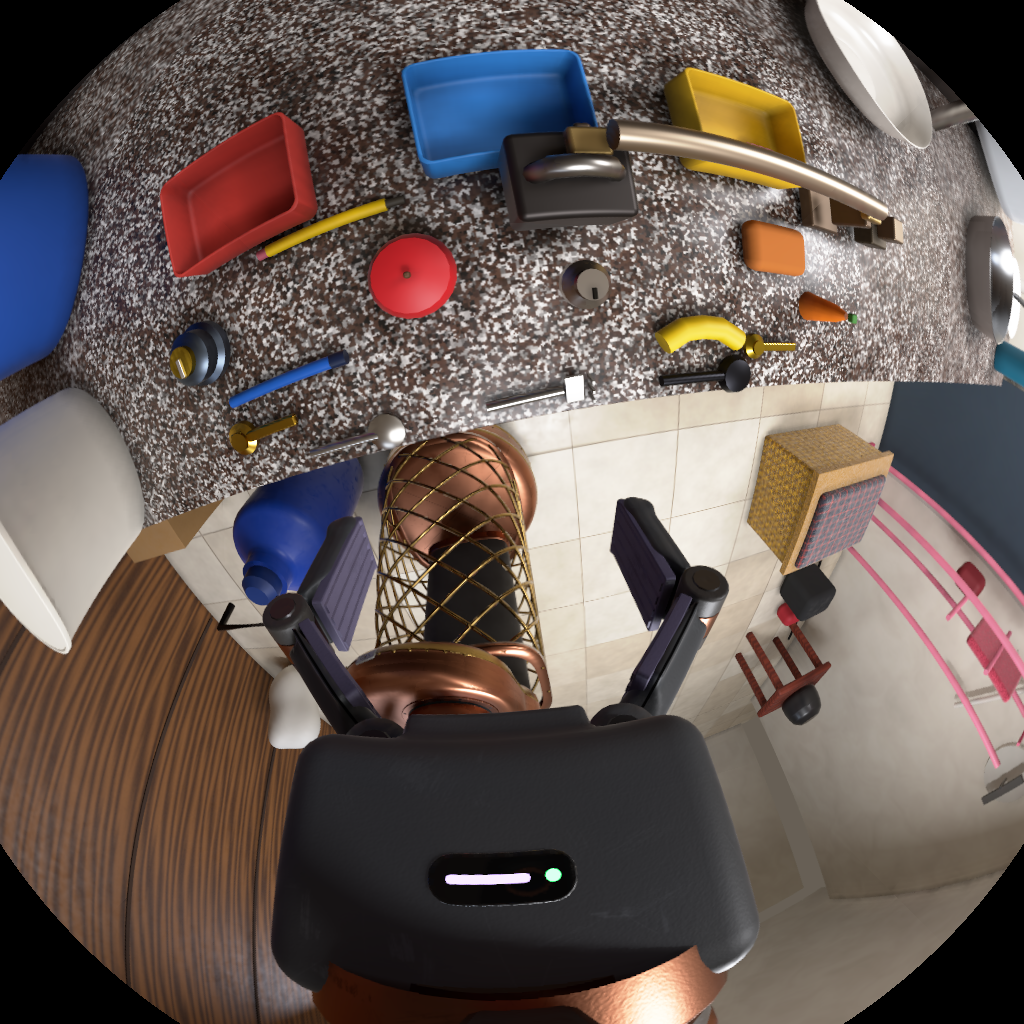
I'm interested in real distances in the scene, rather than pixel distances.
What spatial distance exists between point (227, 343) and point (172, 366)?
5.8 centimetres

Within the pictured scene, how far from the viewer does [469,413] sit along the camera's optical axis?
1.082 ft

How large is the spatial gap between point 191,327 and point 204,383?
5.8 centimetres

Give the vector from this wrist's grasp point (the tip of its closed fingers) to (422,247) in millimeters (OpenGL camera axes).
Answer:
(-56, 198, -75)

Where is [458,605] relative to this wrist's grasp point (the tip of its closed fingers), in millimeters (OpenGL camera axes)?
(-146, -260, -892)

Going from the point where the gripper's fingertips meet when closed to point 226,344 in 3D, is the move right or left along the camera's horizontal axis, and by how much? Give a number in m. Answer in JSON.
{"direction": "left", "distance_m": 0.255}

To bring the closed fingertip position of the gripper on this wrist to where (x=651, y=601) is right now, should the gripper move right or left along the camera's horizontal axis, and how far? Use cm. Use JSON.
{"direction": "right", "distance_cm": 5.1}

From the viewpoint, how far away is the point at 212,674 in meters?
1.53

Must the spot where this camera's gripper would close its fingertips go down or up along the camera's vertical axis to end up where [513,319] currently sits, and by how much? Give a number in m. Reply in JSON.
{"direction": "up", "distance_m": 0.173}

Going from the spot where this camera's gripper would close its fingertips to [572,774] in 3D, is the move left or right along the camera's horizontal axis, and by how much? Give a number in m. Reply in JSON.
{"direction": "right", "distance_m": 0.017}

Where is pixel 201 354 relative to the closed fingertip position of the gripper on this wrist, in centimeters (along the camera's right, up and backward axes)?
(-26.3, 14.6, -8.3)

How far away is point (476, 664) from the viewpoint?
1.916 feet

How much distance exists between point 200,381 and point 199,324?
0.06 m

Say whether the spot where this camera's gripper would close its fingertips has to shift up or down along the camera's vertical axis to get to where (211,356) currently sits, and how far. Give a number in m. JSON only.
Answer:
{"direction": "up", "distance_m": 0.147}

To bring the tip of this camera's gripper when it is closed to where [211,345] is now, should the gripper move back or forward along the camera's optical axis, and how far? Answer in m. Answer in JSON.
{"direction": "forward", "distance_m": 0.091}

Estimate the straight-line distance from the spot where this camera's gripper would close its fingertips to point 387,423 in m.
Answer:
0.23

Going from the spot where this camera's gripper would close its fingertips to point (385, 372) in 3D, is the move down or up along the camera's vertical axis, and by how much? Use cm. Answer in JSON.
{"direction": "up", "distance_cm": 13.2}

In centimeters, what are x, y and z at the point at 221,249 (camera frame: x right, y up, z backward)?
(-22.3, 20.2, -16.7)

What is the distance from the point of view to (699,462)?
4.757ft

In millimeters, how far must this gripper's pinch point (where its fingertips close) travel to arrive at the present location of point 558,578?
1656
